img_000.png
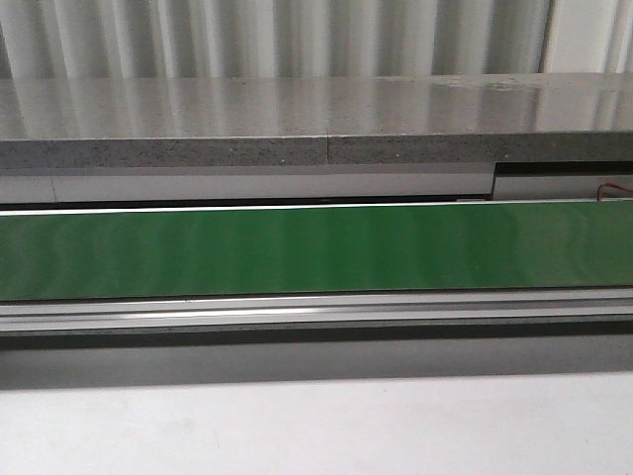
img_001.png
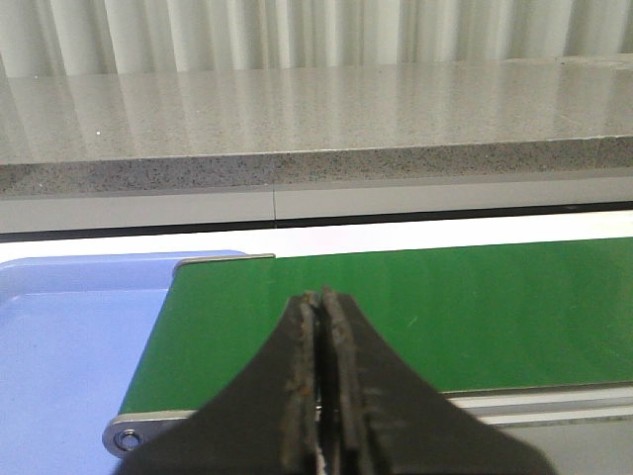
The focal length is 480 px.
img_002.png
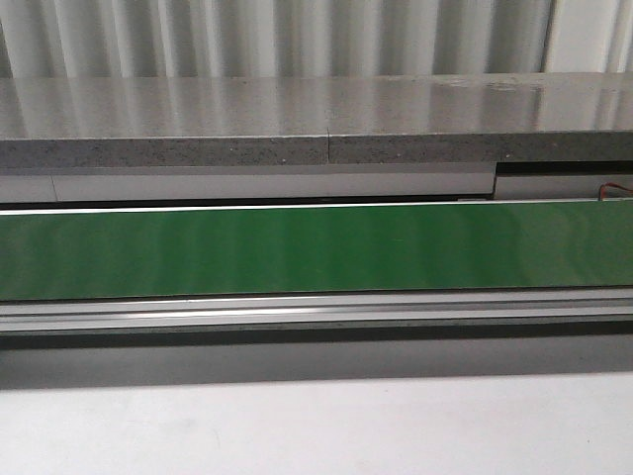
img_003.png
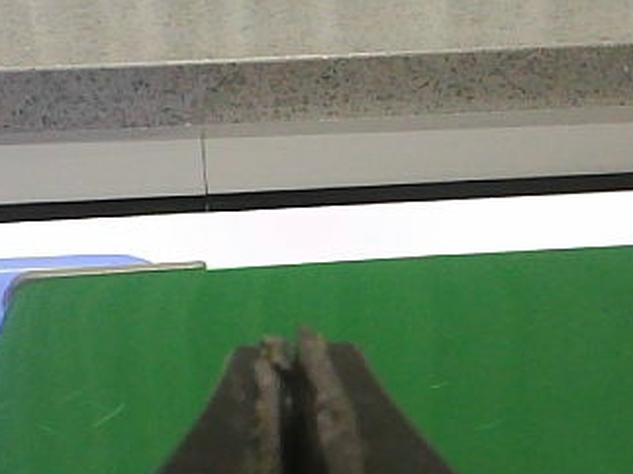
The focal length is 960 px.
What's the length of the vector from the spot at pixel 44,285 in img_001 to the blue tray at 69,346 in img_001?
9.6 cm.
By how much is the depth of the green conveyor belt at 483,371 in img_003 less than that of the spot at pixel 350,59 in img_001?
79.5 cm.
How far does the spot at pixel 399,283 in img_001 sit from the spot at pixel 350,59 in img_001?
87.2 cm.
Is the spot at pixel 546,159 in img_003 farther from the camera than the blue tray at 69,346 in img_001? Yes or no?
Yes.
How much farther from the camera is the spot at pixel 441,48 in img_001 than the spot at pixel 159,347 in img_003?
76.5 cm.
